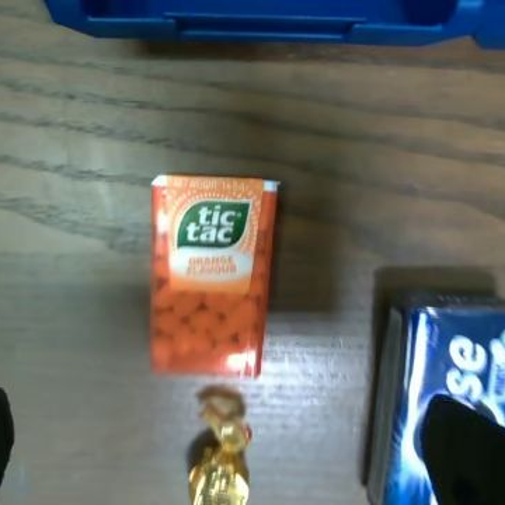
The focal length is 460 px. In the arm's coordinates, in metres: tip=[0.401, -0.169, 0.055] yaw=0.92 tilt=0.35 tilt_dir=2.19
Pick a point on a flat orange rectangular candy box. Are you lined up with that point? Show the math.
Flat orange rectangular candy box: at (209, 274)
Where the gripper would land: (201, 344)
Offset right in the picture ≈ 0.002 m
Offset up in the picture ≈ 0.024 m
Picture right, in the arm's axes = (cos(yaw), sin(yaw)) = (cos(0.92), sin(0.92)) = (0.606, 0.796)
Picture up, in the arm's axes = (-sin(yaw), cos(yaw)) = (-0.796, 0.606)
Move = offset right * picture right + offset up * picture up = 0.002 * (0.606, 0.796) + 0.024 * (-0.796, 0.606) = (-0.018, 0.016) m
Target = tip + move = (0.401, -0.169) + (-0.018, 0.016) = (0.383, -0.153) m
Distance to move = sqrt((-0.018)^2 + 0.016^2) = 0.024 m
Lined up (within 0.02 m)? 0.024 >= 0.02, so no
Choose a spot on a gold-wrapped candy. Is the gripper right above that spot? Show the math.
Gold-wrapped candy: at (220, 456)
Where the gripper would land: (201, 344)
Offset right in the picture ≈ 0.008 m
Offset up in the picture ≈ -0.043 m
Picture right, in the arm's axes = (cos(yaw), sin(yaw)) = (cos(0.92), sin(0.92)) = (0.606, 0.796)
Picture up, in the arm's axes = (-sin(yaw), cos(yaw)) = (-0.796, 0.606)
Move = offset right * picture right + offset up * picture up = 0.008 * (0.606, 0.796) + (-0.043) * (-0.796, 0.606) = (0.039, -0.020) m
Target = tip + move = (0.401, -0.169) + (0.039, -0.020) = (0.440, -0.189) m
Distance to move = sqrt(0.039^2 + (-0.020)^2) = 0.044 m
Lined up (within 0.02 m)? 0.044 >= 0.02, so no
